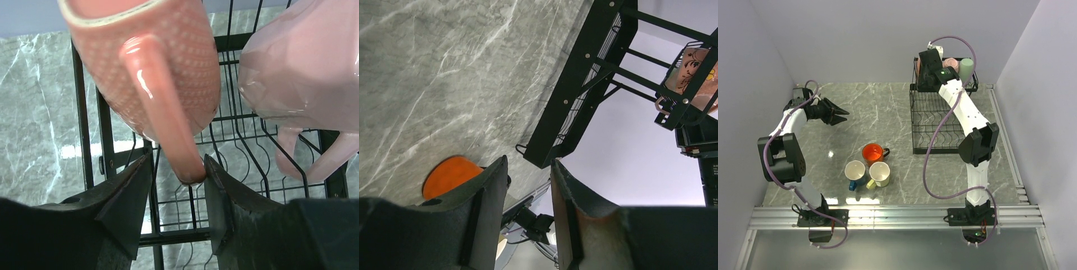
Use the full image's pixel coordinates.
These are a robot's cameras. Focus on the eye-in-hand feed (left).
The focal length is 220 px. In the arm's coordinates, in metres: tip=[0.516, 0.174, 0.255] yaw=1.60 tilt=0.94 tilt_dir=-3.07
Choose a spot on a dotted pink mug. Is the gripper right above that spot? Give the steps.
Dotted pink mug: pixel (168, 62)
Spot straight below the gripper: (175, 161)
Offset right in the image ≈ 0.002 m
Offset up in the image ≈ 0.048 m
Image right, in the arm's axes = (cos(yaw), sin(yaw)) = (cos(1.60), sin(1.60)) = (-0.029, 1.000)
Image up, in the arm's axes = (-sin(yaw), cos(yaw)) = (-1.000, -0.029)
Move = offset right × image right + offset up × image up = 0.002 × (-0.029, 1.000) + 0.048 × (-1.000, -0.029) = (-0.048, 0.001) m
Goal = tip + move = (0.516, 0.174) + (-0.048, 0.001) = (0.468, 0.175) m
Distance to move = √((-0.048)² + 0.001²) = 0.048 m
Lined up (within 0.02 m)? 0.048 ≥ 0.02, so no
